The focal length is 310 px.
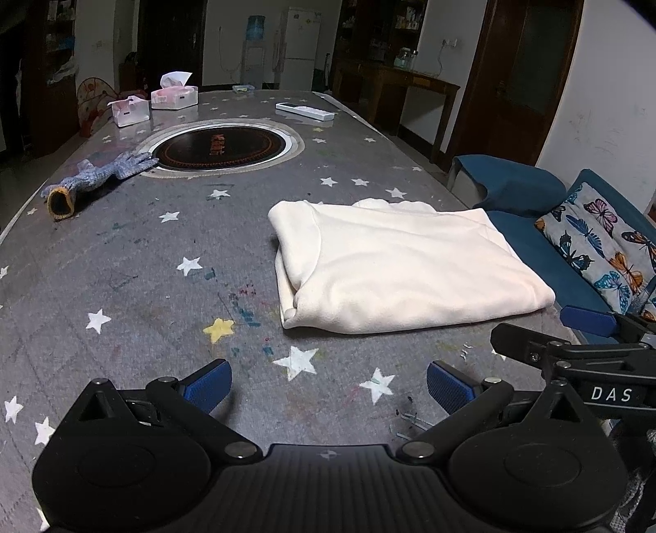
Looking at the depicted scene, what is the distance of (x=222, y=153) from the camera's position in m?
0.44

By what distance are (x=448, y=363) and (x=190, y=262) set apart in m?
0.23

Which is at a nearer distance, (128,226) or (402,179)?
(128,226)

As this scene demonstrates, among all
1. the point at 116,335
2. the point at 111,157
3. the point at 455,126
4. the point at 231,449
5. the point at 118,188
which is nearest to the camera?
the point at 231,449

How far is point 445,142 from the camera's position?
228.4 centimetres

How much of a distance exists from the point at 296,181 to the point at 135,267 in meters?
0.23

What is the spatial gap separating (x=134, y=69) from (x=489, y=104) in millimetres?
4277

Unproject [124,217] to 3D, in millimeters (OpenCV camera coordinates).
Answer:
(-234, -82, 283)

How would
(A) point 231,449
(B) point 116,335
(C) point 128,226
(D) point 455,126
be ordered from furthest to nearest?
(D) point 455,126 > (C) point 128,226 > (B) point 116,335 > (A) point 231,449

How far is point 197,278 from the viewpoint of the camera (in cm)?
23.6

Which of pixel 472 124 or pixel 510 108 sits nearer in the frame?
pixel 510 108

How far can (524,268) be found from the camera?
27.0 centimetres

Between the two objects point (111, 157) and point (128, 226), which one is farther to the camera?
point (111, 157)

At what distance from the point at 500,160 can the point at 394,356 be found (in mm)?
1307

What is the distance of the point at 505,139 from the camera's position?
1.81 metres

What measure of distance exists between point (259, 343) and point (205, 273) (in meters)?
0.09

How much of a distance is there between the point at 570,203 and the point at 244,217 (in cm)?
154.6

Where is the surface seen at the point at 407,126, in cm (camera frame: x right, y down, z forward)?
(79.5, -166.4, 274.9)

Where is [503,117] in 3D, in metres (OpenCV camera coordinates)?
(1.320, -1.301, 1.773)

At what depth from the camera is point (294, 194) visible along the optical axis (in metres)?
0.35

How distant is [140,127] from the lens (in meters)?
0.53

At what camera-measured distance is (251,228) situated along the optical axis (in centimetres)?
29.5

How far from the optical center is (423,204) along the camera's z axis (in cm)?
33.5
